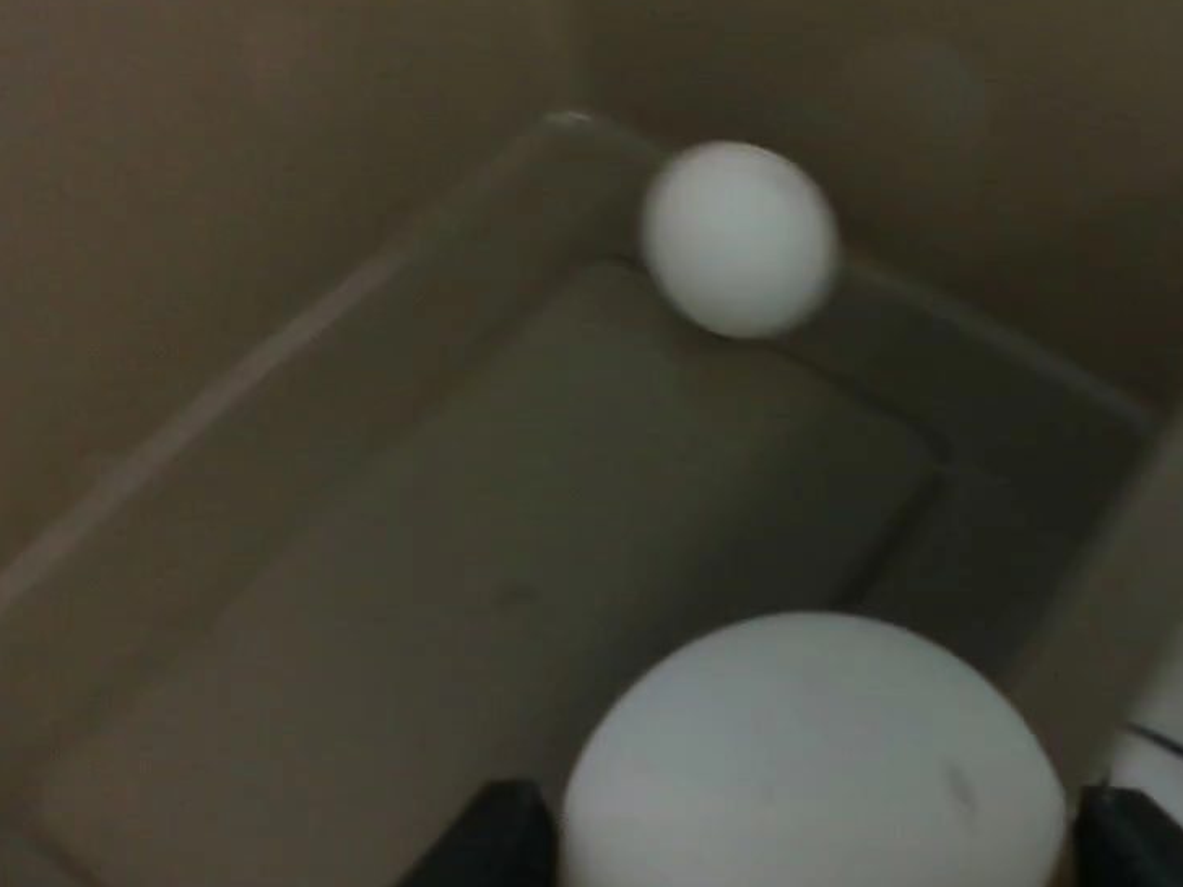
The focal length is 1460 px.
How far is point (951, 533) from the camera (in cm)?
30.2
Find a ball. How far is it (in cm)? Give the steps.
Pixel: (736, 223)
Edges: (642, 241), (837, 241)
Size in pixels = 837 - 642 = 195 px
Physical size ≈ 4.3 cm
Distance from the camera = focal length * physical size / size in pixels = 1460 * 4.3 / 195 = 32.2 cm
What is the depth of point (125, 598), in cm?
28.4
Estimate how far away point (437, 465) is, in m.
0.306
